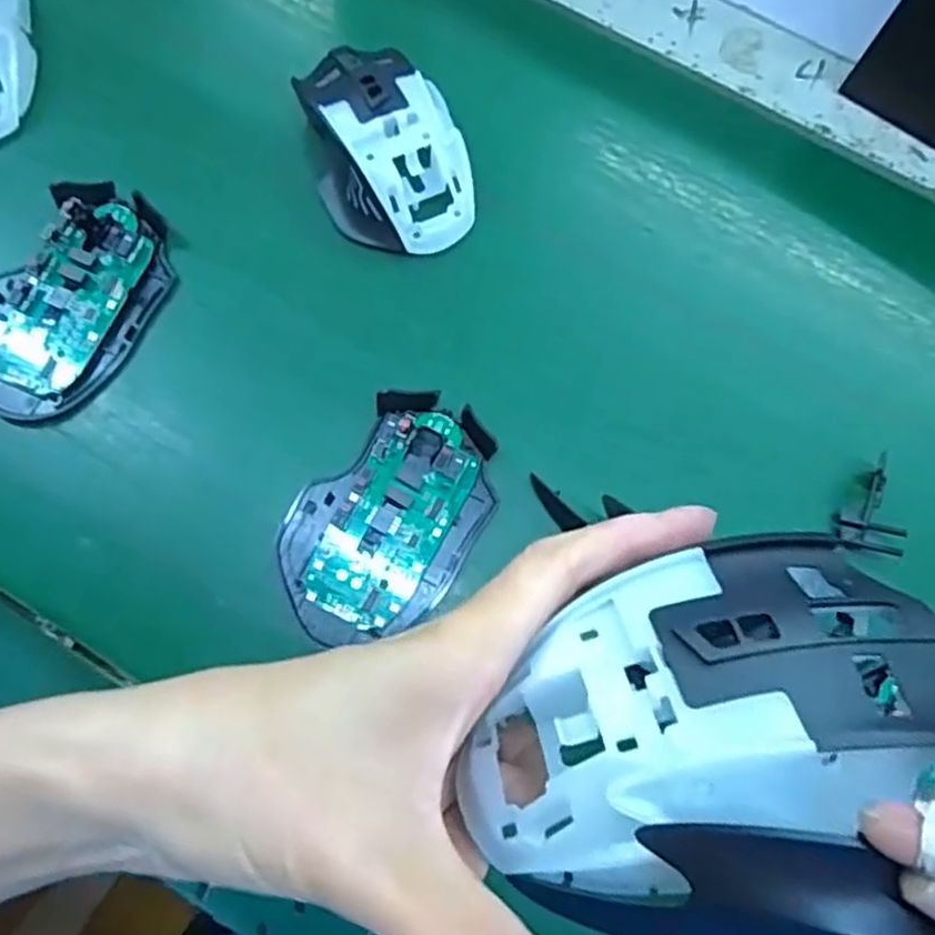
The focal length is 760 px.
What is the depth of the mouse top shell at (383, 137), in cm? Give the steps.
Edges: (363, 50), (415, 256)
Real size ≈ 10.3 cm
Size in the image = √((415 − 363)² + (256 − 50)²) = 212 px
Depth = focal length × real size ÷ size in the image = 760 × 10.3 ÷ 212 = 36.9 cm
